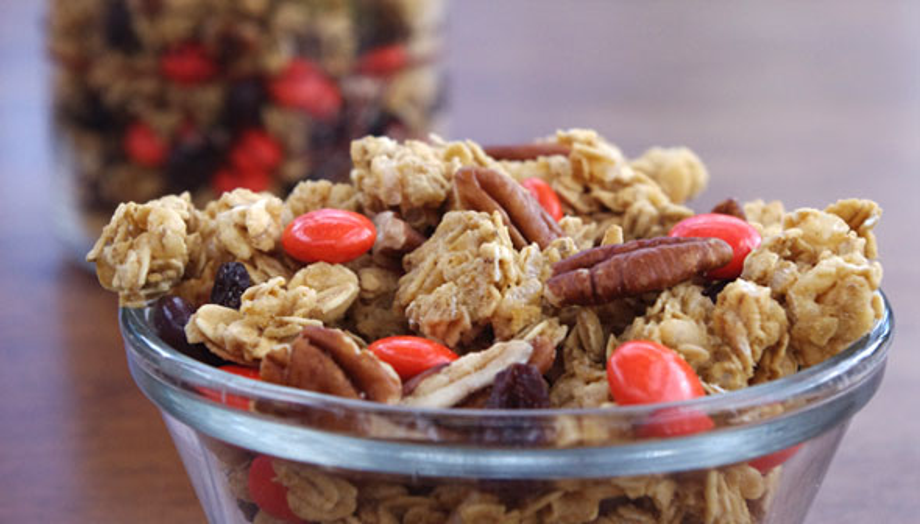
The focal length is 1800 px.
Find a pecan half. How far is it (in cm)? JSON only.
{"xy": [632, 269], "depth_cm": 27.9}
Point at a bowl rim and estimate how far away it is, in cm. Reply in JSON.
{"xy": [431, 453], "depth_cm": 24.7}
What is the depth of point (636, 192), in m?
0.330
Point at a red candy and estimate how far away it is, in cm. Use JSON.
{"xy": [657, 387], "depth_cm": 25.6}
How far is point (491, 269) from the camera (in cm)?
28.4
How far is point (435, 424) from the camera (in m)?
0.246
